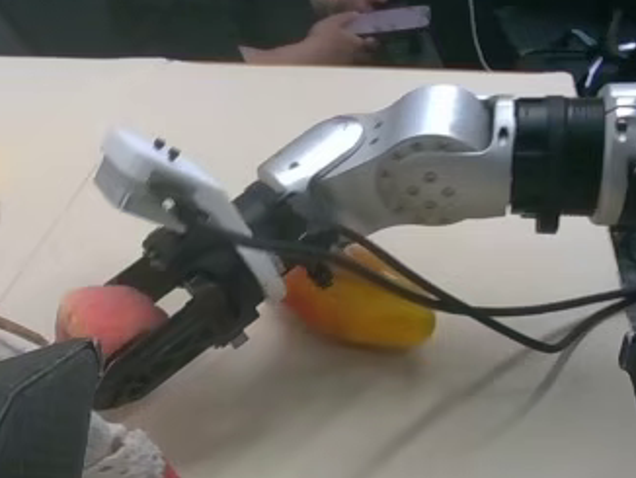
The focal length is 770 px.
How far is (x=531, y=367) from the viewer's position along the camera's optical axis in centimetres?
42.4

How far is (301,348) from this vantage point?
43.6cm

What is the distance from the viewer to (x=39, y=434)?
3.01 inches

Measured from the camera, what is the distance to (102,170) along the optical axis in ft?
1.118

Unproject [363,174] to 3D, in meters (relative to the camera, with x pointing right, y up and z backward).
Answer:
(0.021, 0.030, -0.373)

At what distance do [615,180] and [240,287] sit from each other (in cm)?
17.7

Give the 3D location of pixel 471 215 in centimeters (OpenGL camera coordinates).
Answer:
(7.4, 1.1, -38.5)

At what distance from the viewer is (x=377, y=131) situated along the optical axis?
382 mm

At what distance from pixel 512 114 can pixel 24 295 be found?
32.0cm

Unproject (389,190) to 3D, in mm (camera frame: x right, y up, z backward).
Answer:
(33, 23, -377)

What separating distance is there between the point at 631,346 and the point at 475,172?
267 millimetres

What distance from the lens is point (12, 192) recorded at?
23.35 inches

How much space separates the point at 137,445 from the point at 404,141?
22.4 cm

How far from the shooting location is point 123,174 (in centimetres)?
32.9

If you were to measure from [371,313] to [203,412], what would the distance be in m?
0.103

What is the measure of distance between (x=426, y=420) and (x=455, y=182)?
12.3 cm

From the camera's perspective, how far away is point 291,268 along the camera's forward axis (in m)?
0.388

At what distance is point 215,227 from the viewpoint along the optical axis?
347 mm
